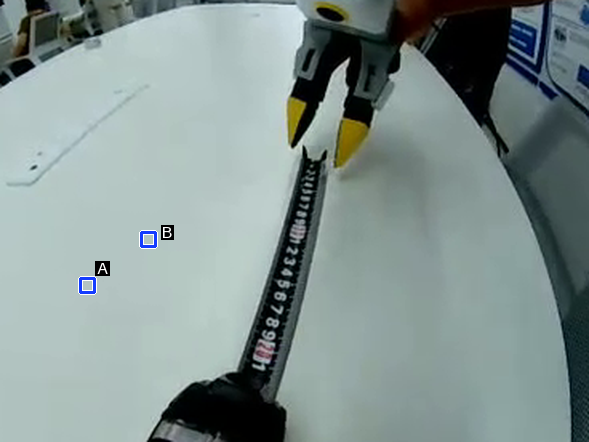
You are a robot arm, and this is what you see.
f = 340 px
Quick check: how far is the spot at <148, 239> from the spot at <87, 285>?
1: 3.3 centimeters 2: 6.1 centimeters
2
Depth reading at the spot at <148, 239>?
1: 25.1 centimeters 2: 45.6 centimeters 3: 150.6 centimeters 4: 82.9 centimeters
1
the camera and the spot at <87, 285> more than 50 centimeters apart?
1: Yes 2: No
2
